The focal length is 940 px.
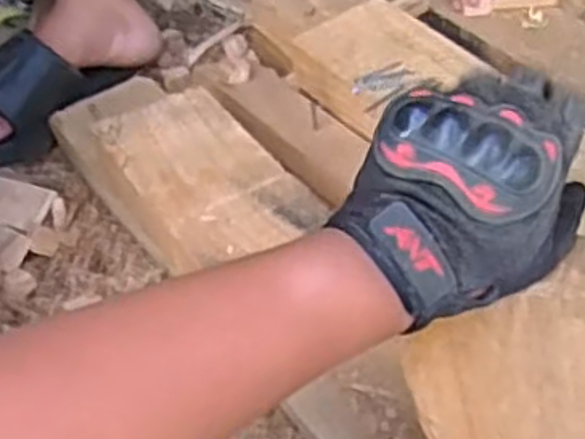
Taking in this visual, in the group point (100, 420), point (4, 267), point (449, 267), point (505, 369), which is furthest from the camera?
point (4, 267)

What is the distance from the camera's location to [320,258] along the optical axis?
16.40 inches

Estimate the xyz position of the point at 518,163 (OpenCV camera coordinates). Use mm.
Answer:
(108, -27, 440)

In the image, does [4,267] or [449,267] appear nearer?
[449,267]

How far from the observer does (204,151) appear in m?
0.863

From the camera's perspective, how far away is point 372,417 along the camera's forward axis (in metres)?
0.699

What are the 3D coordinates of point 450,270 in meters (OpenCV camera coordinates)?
(0.074, 0.024, 0.434)

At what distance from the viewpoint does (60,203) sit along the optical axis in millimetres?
989

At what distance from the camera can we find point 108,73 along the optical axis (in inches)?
42.76

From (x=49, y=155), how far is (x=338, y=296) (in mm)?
734

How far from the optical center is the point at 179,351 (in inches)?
14.56

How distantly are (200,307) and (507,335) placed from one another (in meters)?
0.187

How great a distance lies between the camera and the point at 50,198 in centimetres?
99.0

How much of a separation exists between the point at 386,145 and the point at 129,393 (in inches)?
7.01

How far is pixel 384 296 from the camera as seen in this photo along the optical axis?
42.1cm

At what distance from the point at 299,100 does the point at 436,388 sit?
20.77 inches

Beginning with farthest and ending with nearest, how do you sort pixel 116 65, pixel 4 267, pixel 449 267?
pixel 116 65 > pixel 4 267 > pixel 449 267

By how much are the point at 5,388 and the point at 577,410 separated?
0.302 meters

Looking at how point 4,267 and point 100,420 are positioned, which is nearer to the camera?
point 100,420

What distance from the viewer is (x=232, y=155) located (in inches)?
33.76

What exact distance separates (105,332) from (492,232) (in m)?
0.183

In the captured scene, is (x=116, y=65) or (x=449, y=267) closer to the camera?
(x=449, y=267)

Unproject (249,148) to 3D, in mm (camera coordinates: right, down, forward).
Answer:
(-38, -64, 865)
